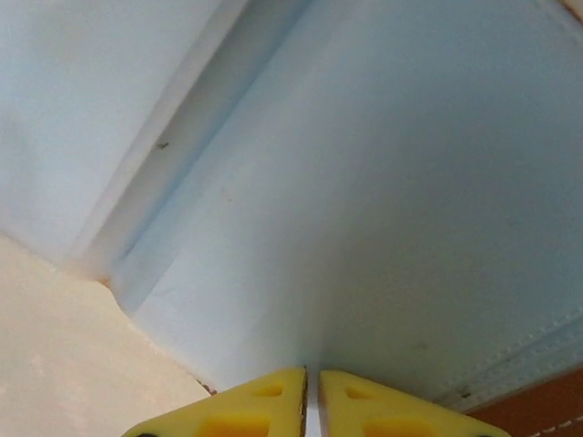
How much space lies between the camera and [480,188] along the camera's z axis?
6.7 cm

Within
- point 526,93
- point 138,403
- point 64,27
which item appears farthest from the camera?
point 138,403

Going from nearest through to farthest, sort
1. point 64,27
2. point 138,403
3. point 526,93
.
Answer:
point 526,93, point 64,27, point 138,403

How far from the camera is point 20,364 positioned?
145mm

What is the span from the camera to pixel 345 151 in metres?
0.071

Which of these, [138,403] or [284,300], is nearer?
[284,300]

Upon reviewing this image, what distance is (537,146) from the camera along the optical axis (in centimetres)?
6.2

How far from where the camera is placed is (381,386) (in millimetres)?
79

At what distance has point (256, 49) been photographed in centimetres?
7.2

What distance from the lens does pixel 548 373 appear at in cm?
7.3

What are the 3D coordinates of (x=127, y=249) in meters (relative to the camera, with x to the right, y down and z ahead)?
(-0.036, 0.007, 0.098)

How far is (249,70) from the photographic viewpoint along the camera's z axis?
7.4cm

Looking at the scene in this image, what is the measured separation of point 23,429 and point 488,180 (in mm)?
184

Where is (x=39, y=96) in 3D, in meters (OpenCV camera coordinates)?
(-0.050, -0.024, 0.088)

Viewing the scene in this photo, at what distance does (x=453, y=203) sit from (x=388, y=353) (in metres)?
0.032

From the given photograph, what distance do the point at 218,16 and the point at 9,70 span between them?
47 mm

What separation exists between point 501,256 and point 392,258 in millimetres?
18

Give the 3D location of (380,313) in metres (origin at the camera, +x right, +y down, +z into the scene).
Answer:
(0.017, 0.018, 0.080)

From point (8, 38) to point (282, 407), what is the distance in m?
0.085

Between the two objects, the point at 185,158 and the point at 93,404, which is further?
the point at 93,404

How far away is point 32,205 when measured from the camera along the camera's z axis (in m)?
0.102

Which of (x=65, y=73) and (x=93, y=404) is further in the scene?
(x=93, y=404)

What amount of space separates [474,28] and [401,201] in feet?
0.090
